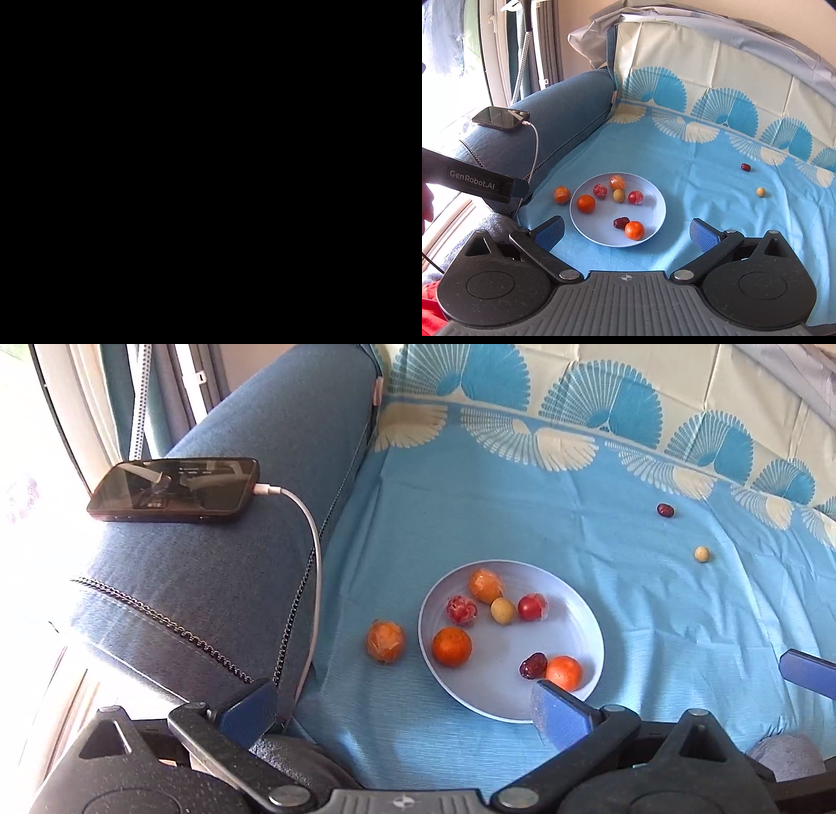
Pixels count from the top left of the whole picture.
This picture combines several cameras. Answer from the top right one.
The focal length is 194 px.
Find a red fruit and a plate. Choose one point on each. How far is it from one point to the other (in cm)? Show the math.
Red fruit: pixel (636, 197), depth: about 40.7 cm
Plate: pixel (654, 207), depth: about 40.8 cm
Gap in the image plane: about 4.6 cm
Depth gap = 40.8 - 40.7 = 0.1 cm
Distance = sqrt(gap in the image plane^2 + depth gap^2) = sqrt(4.6^2 + 0.1^2) = 4.6 cm
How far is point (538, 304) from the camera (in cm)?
4.1
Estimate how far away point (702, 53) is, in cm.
56.7
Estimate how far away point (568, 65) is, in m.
0.99
